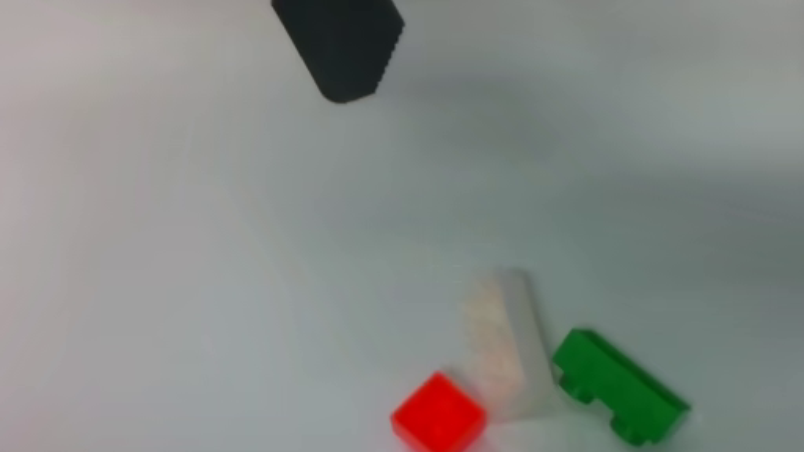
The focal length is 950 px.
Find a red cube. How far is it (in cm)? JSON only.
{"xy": [438, 421], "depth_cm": 21.6}
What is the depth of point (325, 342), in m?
0.236
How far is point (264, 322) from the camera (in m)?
0.238
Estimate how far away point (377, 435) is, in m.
0.226
